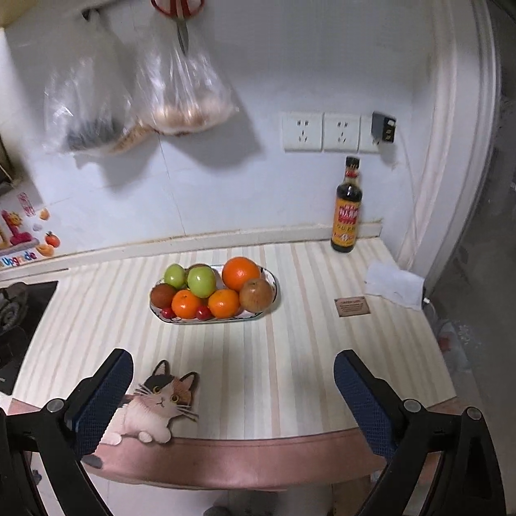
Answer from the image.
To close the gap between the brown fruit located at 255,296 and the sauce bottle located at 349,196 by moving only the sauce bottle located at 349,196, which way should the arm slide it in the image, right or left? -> Left
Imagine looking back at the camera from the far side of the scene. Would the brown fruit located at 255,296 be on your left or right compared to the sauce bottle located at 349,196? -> Right
